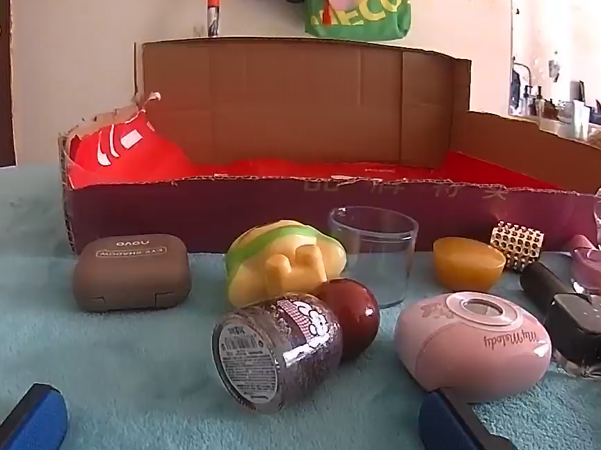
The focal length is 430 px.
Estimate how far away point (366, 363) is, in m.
0.13
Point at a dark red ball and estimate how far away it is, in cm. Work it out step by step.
Position in the image: (350, 300)
Opposite edges: (336, 279), (367, 348)
Span in pixels = sqrt((367 - 336)**2 + (348 - 279)**2) = 76 px
Actual span ~ 2.4 cm
Distance = focal length * actual span / span in pixels = 430 * 2.4 / 76 = 13.6 cm
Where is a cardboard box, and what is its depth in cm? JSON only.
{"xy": [292, 99], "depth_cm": 42.7}
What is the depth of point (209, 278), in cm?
19.2
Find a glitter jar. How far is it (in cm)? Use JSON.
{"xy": [277, 351], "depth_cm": 10.3}
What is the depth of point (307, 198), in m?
0.20
